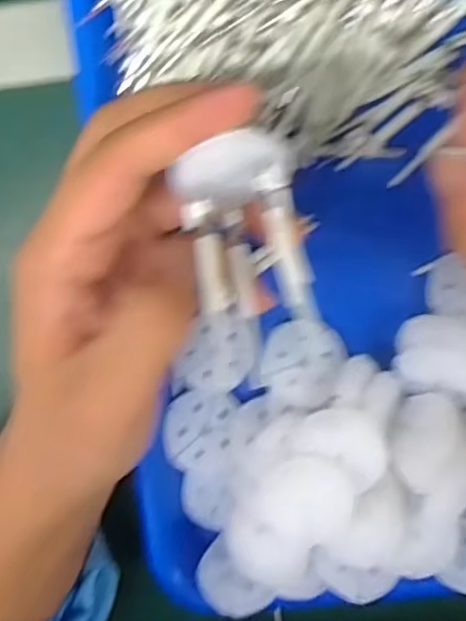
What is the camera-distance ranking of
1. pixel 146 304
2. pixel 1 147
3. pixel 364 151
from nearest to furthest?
pixel 146 304, pixel 364 151, pixel 1 147

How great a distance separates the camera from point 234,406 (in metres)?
0.312

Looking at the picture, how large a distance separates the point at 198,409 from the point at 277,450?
4.7 centimetres

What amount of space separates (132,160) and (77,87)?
0.105 metres

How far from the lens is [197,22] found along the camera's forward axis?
0.833ft

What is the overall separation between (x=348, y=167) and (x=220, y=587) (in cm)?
19.9

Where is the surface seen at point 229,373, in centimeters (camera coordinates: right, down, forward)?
(-0.1, 2.7, 30.9)

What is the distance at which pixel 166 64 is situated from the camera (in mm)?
258

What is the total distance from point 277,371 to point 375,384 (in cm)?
4.4

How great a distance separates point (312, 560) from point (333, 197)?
6.31 inches

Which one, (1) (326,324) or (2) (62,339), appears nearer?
(2) (62,339)

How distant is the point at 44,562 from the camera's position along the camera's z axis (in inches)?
10.10

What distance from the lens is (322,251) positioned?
11.55 inches

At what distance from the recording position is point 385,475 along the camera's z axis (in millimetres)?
283

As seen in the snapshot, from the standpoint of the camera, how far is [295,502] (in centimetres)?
28.5

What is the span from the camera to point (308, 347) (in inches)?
11.86

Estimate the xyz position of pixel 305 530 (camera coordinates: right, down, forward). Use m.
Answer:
(0.031, 0.089, 0.287)

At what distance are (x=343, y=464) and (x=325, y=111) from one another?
5.98 inches

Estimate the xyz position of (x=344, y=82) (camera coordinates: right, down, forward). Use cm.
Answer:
(5.1, -10.3, 26.6)

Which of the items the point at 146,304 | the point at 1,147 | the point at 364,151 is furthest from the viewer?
the point at 1,147

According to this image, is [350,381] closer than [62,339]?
No

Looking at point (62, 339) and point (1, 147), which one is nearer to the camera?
point (62, 339)

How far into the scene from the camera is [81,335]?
19.6 centimetres
